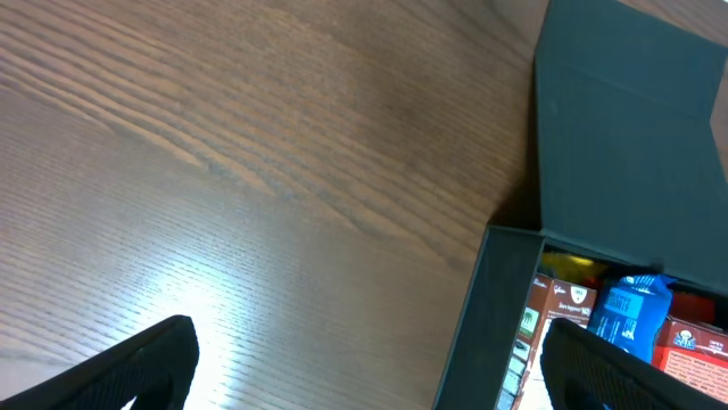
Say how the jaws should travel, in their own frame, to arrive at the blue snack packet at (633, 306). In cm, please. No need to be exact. Right by 20 cm; down by 11 cm; forward by 14 cm.
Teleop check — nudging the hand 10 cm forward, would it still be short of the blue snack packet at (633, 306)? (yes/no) Yes.
